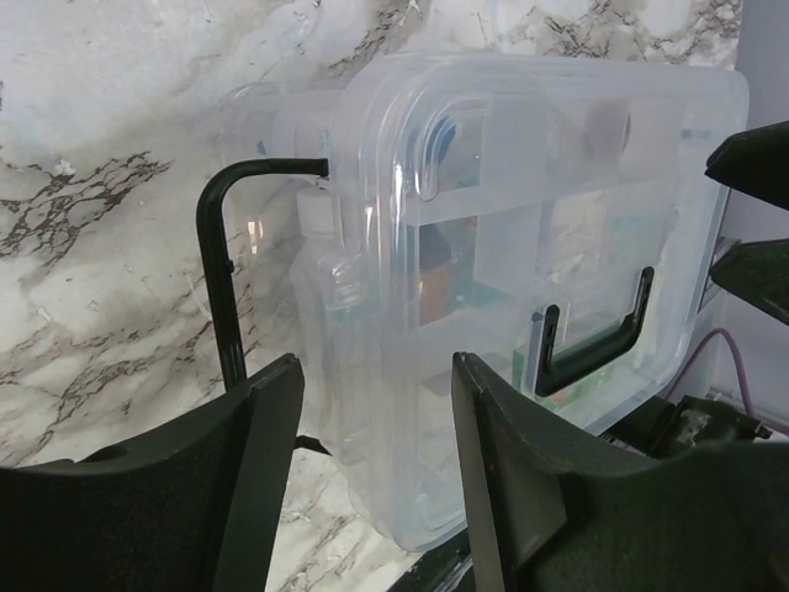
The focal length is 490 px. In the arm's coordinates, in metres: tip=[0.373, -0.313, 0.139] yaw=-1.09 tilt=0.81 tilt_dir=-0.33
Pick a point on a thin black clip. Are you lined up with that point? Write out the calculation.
Thin black clip: at (220, 271)
Going straight down, the gripper lands at: (375, 362)
Gap right in the image ≈ -0.033 m
Gap up in the image ≈ 0.027 m
Image right, in the arm's axes = (cos(yaw), sin(yaw)) = (cos(-1.09), sin(-1.09)) = (0.462, -0.887)
Image up, in the arm's axes = (-sin(yaw), cos(yaw)) = (0.887, 0.462)
Move = gap right × image right + gap up × image up = -0.033 × (0.462, -0.887) + 0.027 × (0.887, 0.462) = (0.009, 0.042) m
Target = tip + move = (0.373, -0.313) + (0.009, 0.042) = (0.382, -0.271) m
Length of the move = √(0.009² + 0.042²) = 0.043 m
Lined up (within 0.02 m)? 0.043 ≥ 0.02, so no
